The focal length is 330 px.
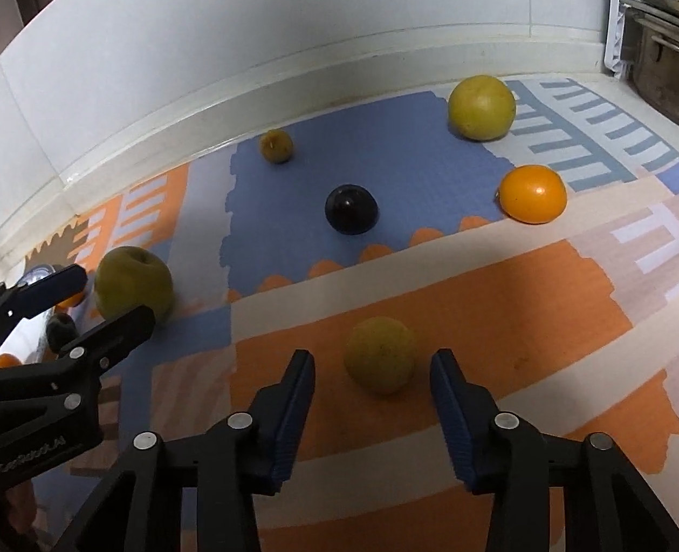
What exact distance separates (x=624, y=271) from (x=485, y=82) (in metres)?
0.15

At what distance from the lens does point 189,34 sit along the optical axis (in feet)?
0.74

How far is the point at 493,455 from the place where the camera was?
64mm

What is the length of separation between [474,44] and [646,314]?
0.999ft

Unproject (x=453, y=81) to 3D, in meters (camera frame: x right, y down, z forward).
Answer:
(0.117, -0.206, 0.294)

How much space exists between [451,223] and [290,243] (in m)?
0.09

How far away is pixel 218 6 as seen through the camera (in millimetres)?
212

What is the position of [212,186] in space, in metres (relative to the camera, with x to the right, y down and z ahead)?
(-0.105, -0.072, 0.253)

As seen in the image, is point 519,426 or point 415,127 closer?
point 519,426

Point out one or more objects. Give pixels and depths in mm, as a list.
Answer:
- small yellow-green fruit (379, 355): 113 mm
- patterned mat (448, 276): 151 mm
- dark plum (350, 209): 168 mm
- green fruit (135, 281): 148 mm
- small brownish fruit (275, 146): 235 mm
- yellow round fruit (482, 107): 185 mm

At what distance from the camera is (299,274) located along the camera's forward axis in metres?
0.17

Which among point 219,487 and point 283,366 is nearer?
point 219,487

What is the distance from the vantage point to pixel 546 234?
0.495 ft

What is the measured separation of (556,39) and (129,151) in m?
0.50

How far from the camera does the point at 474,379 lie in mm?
118

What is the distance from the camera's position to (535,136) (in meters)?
0.21

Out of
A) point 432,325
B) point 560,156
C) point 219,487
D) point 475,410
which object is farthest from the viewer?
point 560,156

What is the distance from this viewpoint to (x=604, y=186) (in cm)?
16.1
